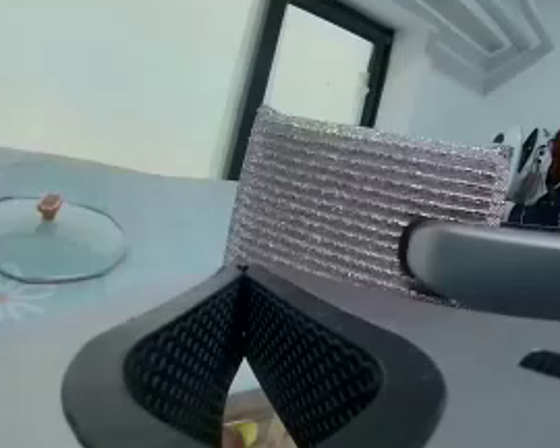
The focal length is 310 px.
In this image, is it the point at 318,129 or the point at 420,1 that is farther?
the point at 420,1

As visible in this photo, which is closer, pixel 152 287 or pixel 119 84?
pixel 152 287

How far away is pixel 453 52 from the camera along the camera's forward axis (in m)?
1.798

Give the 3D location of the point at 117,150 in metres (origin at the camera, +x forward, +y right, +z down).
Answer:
(1.284, -0.734, -0.297)

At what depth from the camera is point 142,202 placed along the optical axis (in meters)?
0.804

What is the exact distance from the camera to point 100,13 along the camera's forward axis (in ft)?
3.190

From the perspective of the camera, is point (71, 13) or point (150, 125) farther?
point (150, 125)

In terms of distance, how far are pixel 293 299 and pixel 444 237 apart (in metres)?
0.065

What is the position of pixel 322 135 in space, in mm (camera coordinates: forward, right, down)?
(148, 21, -41)

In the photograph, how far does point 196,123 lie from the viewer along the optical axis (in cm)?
141.7

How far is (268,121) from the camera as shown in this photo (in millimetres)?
156

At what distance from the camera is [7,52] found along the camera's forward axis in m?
0.857

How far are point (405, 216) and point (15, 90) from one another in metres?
1.476

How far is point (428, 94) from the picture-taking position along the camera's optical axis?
1.749 m

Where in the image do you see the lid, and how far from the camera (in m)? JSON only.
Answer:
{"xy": [46, 237], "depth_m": 0.499}

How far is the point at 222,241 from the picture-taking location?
74.3 centimetres

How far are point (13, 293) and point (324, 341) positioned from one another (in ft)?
1.486

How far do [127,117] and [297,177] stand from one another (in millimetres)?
1353
